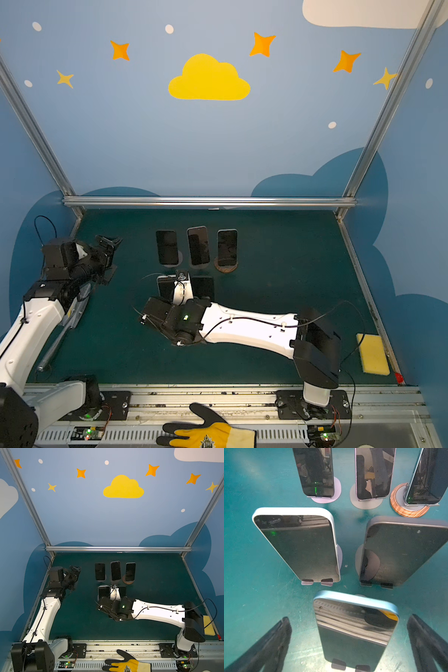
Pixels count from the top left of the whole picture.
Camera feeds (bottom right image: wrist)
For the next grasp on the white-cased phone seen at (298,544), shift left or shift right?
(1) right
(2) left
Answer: (2)
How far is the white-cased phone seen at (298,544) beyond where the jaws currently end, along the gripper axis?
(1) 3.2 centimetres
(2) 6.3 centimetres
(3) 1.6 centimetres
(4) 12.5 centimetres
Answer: (2)
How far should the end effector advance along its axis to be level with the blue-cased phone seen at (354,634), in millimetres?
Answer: 13 millimetres
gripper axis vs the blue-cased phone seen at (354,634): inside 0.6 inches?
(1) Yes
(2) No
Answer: (2)
